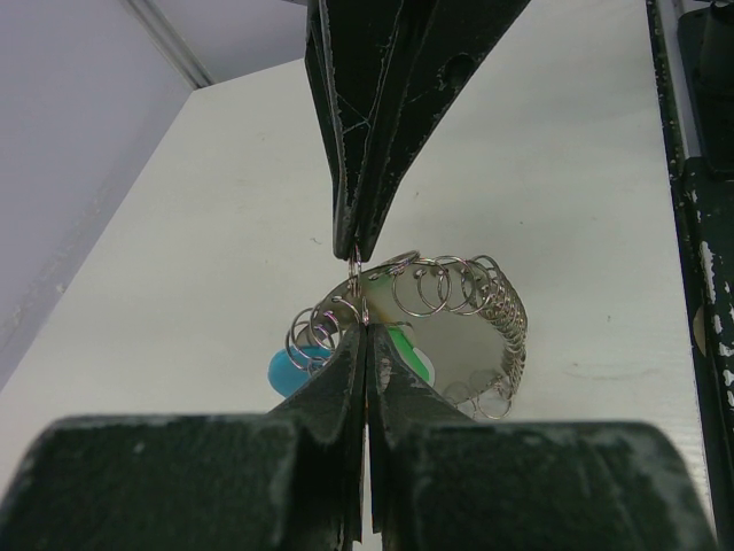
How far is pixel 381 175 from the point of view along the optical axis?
0.443ft

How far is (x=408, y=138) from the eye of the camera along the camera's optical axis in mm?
126

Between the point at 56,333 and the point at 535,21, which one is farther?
the point at 56,333

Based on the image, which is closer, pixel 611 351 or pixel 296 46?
pixel 611 351

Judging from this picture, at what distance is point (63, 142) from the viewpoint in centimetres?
62.1

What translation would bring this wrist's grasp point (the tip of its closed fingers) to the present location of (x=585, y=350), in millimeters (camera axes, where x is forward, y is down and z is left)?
(141, 30, -140)

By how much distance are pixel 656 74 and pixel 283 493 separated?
483mm

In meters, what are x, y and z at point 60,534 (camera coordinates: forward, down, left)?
(0.029, 0.017, 0.021)

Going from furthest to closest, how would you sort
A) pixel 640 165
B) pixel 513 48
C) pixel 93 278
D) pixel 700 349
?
pixel 93 278, pixel 513 48, pixel 640 165, pixel 700 349

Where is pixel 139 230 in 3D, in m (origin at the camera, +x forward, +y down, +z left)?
(0.604, -0.060, 0.318)

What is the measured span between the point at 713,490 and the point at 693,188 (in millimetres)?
202

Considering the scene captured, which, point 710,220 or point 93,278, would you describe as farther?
point 93,278

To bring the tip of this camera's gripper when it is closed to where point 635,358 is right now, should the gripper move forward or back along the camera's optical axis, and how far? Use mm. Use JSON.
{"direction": "forward", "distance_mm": 127}

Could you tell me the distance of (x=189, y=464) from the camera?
0.105 feet

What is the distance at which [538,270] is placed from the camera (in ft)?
1.098

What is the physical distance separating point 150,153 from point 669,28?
0.710 metres

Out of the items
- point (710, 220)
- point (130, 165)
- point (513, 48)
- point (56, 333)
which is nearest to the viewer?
point (710, 220)

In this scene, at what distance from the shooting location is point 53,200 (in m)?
0.607

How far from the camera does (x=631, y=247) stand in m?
0.315

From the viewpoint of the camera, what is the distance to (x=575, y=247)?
0.333 m

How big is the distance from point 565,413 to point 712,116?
255mm

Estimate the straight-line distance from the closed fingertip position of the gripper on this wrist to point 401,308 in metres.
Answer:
0.021

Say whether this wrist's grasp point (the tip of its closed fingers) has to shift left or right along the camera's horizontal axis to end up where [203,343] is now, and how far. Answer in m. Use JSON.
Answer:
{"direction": "left", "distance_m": 0.164}

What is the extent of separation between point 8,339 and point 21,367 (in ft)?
0.148

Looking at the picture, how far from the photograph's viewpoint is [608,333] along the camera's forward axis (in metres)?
0.290

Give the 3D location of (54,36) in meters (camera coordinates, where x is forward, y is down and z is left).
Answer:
(0.612, -0.329, 0.442)

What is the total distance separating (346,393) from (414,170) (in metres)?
0.383
